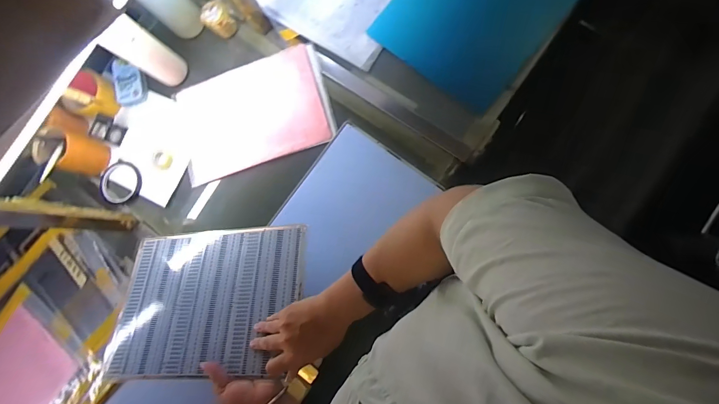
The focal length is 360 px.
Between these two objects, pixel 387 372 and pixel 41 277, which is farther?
pixel 41 277

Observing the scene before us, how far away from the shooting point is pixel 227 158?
2.525 feet

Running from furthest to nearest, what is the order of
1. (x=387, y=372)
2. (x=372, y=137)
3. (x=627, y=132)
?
(x=627, y=132) > (x=372, y=137) > (x=387, y=372)

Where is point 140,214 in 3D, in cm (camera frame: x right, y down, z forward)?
(-45.6, 2.6, 75.3)

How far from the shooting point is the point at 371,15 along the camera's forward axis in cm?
73.1

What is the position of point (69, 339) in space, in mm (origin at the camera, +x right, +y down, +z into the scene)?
(-587, 279, 733)

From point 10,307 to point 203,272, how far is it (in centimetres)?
47.5

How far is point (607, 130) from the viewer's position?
1050 millimetres

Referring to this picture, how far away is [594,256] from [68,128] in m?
0.92

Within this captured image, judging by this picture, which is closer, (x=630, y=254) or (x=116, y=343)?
(x=630, y=254)

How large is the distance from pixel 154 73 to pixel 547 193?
755 mm

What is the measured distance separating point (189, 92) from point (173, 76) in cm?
4.1

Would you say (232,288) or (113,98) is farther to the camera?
(113,98)

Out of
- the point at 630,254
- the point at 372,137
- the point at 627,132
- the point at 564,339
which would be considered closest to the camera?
the point at 564,339

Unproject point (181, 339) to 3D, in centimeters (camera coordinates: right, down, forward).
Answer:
(-28.0, 21.6, 57.1)

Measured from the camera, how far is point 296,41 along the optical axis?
75.8 cm

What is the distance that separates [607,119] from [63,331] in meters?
1.45

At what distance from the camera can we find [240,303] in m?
0.57

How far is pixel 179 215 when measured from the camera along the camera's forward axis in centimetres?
76.4

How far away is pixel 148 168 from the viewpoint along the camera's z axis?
0.76 meters

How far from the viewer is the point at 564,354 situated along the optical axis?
0.17 metres

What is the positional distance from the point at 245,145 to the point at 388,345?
59.1cm

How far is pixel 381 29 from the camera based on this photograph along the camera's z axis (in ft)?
2.37
